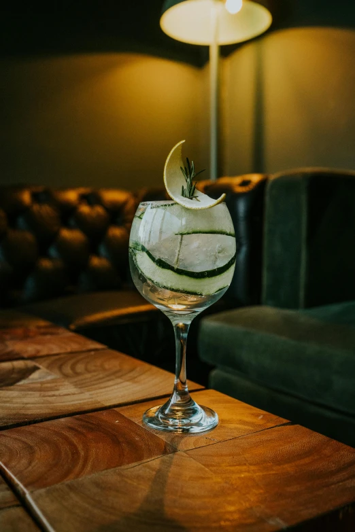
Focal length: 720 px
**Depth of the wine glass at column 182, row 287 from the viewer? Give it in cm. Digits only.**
61.8

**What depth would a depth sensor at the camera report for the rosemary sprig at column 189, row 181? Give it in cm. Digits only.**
63.0

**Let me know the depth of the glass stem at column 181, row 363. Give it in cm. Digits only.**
64.6

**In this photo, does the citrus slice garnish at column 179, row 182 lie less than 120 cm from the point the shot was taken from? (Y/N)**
Y

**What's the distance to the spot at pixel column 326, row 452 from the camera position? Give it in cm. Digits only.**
57.6

